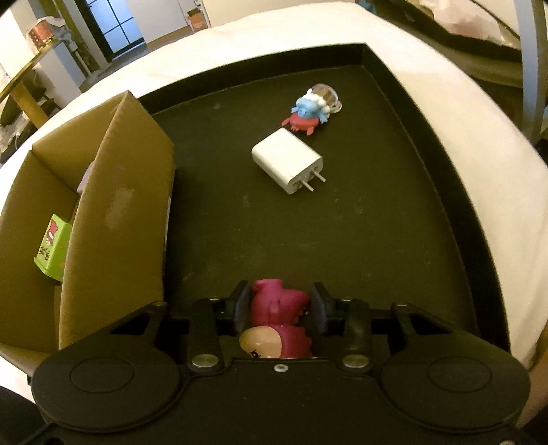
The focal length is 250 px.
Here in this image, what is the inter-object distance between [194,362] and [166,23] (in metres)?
2.879

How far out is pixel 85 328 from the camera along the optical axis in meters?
0.086

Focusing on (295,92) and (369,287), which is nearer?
(369,287)

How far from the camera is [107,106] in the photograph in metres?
0.153

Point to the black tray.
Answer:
[451, 173]

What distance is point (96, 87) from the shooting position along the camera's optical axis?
48.1cm

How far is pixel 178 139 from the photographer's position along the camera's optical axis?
0.250 m

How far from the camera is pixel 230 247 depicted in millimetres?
182

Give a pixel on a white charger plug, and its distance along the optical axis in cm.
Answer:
(287, 166), 18.7 cm

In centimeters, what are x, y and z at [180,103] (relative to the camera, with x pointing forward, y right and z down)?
(28.2, -13.0, -15.9)

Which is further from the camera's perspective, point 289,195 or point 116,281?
point 289,195

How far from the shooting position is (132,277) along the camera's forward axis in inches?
5.08

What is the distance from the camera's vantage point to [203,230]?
192 millimetres

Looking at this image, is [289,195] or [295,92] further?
[295,92]

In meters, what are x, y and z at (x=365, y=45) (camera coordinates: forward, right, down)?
(0.235, 0.099, -0.215)

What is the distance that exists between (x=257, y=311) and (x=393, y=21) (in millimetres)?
664

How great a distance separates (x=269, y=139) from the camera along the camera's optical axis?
7.90 inches

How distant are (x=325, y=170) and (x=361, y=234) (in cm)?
6.1

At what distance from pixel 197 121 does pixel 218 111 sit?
2.7cm
